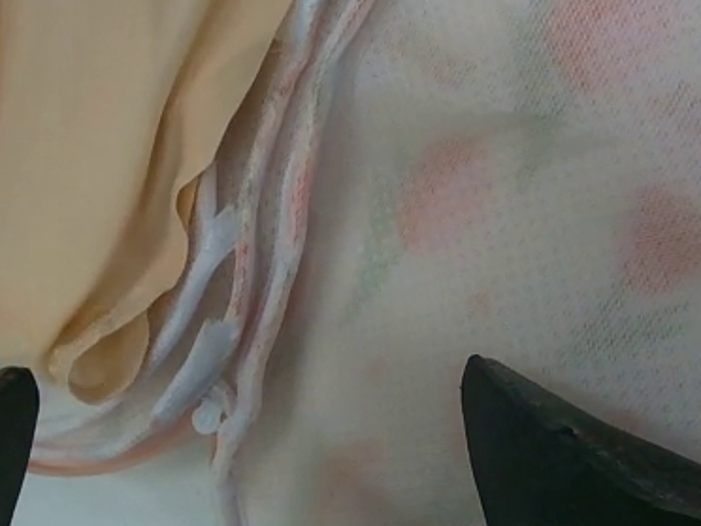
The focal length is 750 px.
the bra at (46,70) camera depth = 19.9 centimetres
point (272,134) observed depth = 19.6 centimetres
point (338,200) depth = 18.8 centimetres
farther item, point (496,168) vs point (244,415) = point (244,415)
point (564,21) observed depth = 15.8 centimetres
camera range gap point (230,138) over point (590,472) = 10.4 centimetres
